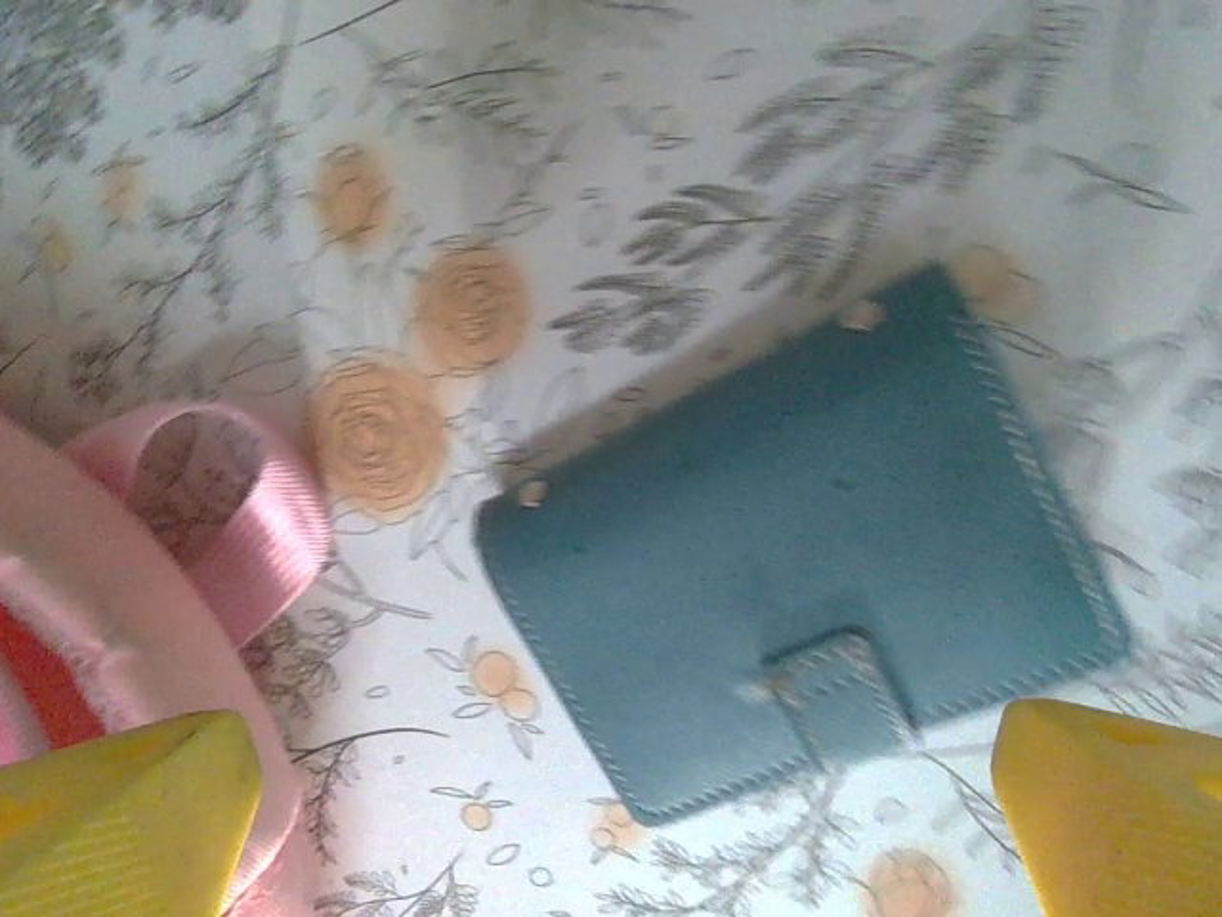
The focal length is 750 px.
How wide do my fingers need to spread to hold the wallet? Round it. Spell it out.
ten centimetres
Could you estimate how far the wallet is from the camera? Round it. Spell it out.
fourteen centimetres
